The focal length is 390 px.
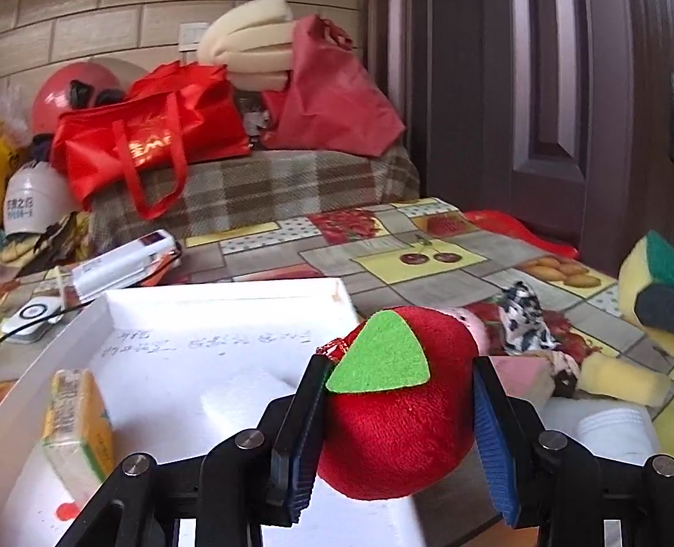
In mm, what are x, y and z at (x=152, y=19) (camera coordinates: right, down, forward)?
(-544, -690, 829)

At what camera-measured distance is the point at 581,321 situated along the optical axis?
331 mm

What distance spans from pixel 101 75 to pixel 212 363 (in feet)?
2.62

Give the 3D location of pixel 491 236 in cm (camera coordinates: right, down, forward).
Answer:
(24.8, -6.0, 59.7)

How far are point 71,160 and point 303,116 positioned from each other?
49.0cm

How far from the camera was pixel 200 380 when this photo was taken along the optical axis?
28.4 centimetres

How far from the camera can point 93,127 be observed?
2.039ft

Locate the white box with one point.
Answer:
(28, 435)

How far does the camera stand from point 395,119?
2.632ft

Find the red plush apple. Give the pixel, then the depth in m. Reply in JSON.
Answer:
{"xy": [403, 430], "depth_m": 0.094}

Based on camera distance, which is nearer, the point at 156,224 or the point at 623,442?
the point at 623,442

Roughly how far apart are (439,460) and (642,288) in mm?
108

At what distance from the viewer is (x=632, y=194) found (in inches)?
19.20

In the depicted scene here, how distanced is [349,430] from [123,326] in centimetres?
35.2

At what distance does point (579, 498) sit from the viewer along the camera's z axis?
53 millimetres

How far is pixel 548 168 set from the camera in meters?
0.78

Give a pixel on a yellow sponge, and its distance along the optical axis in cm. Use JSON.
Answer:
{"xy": [624, 378], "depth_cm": 19.4}

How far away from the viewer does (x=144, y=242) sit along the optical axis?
47.7 cm

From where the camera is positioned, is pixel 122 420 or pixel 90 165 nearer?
pixel 122 420

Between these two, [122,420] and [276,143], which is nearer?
[122,420]
